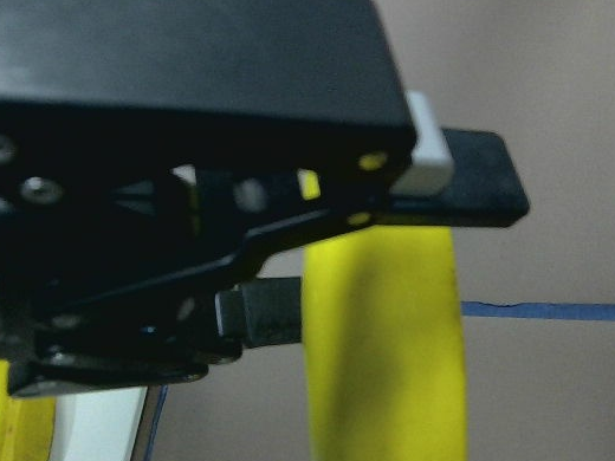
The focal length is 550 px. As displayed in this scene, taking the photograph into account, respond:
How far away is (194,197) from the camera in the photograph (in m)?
0.108

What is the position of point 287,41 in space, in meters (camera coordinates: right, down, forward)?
(-0.003, -0.028, 0.081)

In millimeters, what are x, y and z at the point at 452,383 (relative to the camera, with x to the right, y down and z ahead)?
(32, 33, 120)

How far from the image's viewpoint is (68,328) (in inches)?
5.08

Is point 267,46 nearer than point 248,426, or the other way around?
point 267,46

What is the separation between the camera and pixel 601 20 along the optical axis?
14.83 inches

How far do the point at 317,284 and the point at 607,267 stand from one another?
261mm

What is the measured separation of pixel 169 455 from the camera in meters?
0.473

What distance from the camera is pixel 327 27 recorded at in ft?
0.271

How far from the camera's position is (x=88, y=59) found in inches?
2.76

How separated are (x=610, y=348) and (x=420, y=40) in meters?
0.292

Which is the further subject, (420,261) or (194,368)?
(194,368)

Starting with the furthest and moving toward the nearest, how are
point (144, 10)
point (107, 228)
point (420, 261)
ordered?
point (420, 261) > point (107, 228) > point (144, 10)

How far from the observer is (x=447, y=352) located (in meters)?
0.121

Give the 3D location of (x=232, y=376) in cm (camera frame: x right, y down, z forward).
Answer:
(-6.2, 12.2, 46.3)

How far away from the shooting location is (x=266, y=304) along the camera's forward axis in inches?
6.93

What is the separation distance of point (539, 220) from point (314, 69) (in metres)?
0.316

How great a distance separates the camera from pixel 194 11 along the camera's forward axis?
0.256ft

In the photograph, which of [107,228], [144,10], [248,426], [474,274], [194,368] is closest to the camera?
[144,10]

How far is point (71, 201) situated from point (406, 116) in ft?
0.180

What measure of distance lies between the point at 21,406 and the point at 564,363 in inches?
20.08

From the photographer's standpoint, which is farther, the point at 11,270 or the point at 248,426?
the point at 248,426

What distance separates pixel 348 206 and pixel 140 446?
46.7 centimetres
